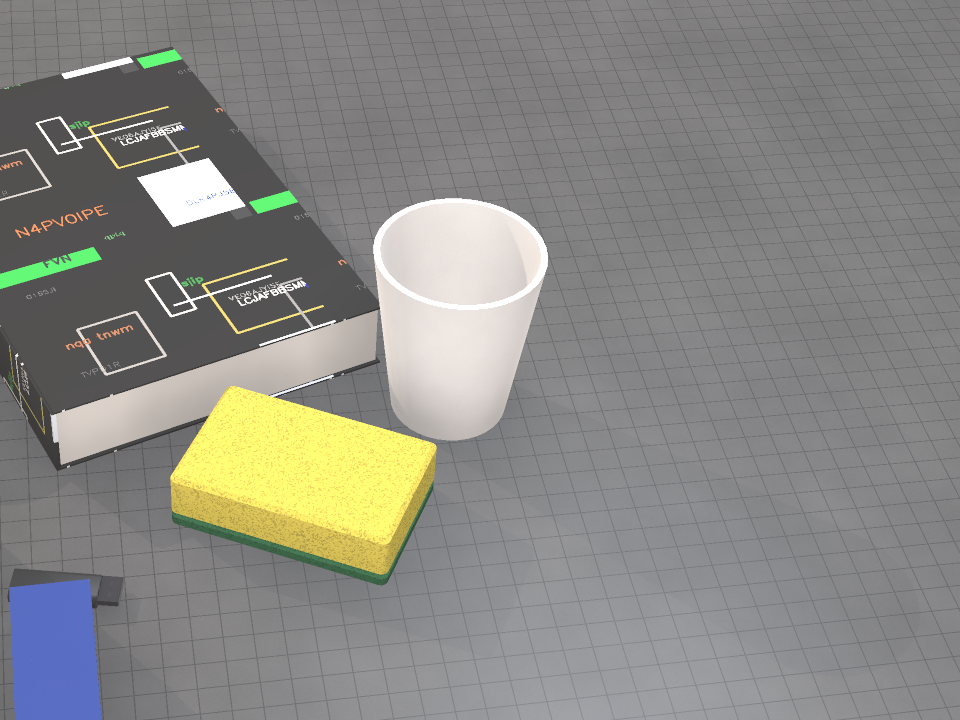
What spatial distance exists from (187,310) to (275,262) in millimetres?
54

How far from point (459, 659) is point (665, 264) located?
0.948 feet

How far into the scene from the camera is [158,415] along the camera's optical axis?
901mm

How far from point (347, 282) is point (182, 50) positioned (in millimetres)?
267

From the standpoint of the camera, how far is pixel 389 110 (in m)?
1.11

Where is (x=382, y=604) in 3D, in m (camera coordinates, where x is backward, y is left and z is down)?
(-0.843, 0.042, 0.105)

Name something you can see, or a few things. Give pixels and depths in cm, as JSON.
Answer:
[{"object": "sponge", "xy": [304, 484], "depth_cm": 85.1}]

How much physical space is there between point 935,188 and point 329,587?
1.467 ft

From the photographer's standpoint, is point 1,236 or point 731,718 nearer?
point 731,718

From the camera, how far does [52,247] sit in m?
0.95

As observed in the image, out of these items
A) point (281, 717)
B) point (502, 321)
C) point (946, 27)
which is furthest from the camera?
point (946, 27)

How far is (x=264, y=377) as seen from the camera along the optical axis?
36.31 inches

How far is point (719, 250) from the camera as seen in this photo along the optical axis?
1040 millimetres

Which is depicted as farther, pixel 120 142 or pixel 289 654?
pixel 120 142

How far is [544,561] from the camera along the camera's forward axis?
34.17 inches

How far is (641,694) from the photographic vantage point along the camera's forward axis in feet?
2.68

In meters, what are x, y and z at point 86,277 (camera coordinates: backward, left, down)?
(-0.931, 0.186, -0.039)

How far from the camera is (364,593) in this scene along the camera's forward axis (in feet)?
2.78
